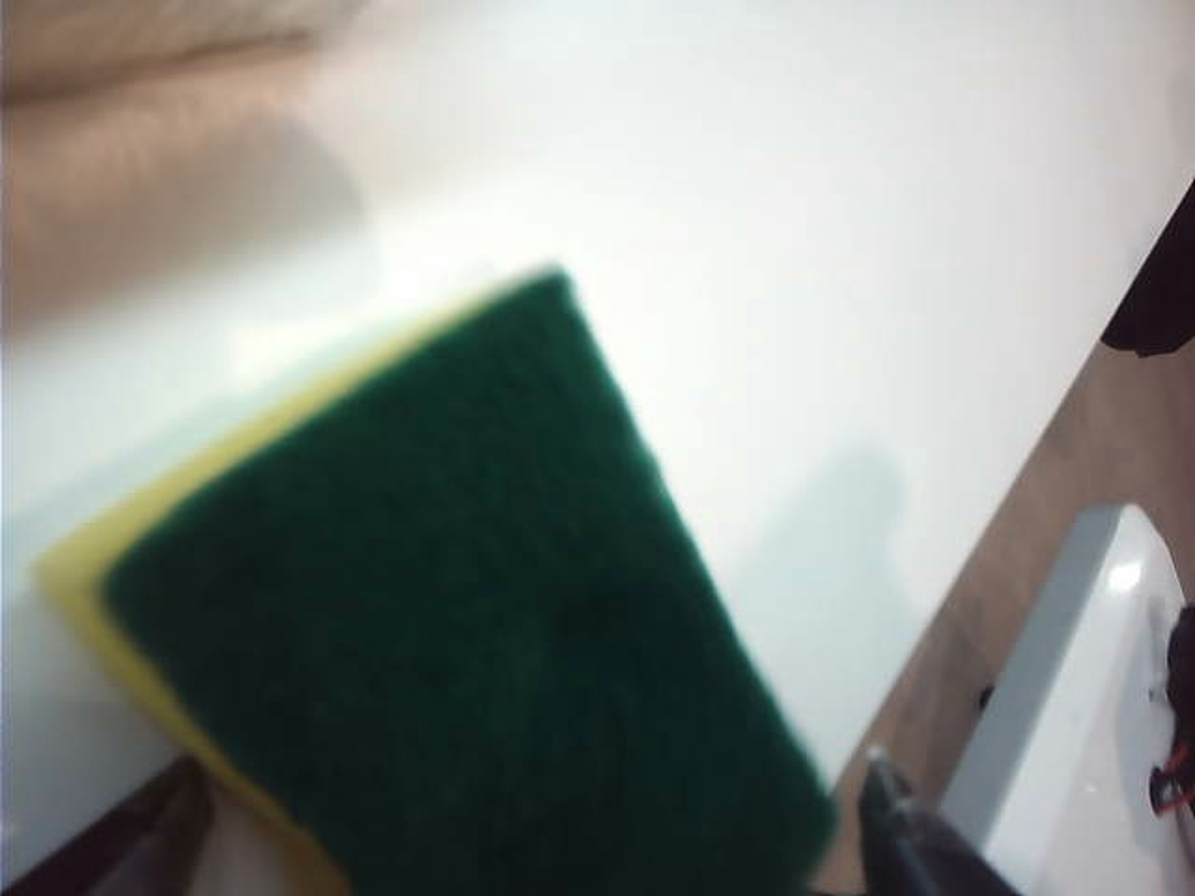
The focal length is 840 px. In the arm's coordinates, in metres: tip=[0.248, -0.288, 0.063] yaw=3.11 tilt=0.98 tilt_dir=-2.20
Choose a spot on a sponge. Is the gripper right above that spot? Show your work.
Sponge: at (450, 616)
Going straight down, the gripper lands at: (408, 764)
Gap right in the image: about 0.004 m
Gap up in the image: about 0.020 m
Image right, in the arm's axes = (cos(yaw), sin(yaw)) = (cos(3.11), sin(3.11)) = (-1.000, 0.032)
Image up, in the arm's axes = (-sin(yaw), cos(yaw)) = (-0.032, -1.000)
Move = gap right * image right + gap up * image up = 0.004 * (-1.000, 0.032) + 0.020 * (-0.032, -1.000) = (-0.005, -0.020) m
Goal = tip + move = (0.248, -0.288) + (-0.005, -0.020) = (0.243, -0.308) m
Distance to move = sqrt((-0.005)^2 + (-0.020)^2) = 0.021 m
Lined up (within 0.02 m)? 0.021 >= 0.02, so no
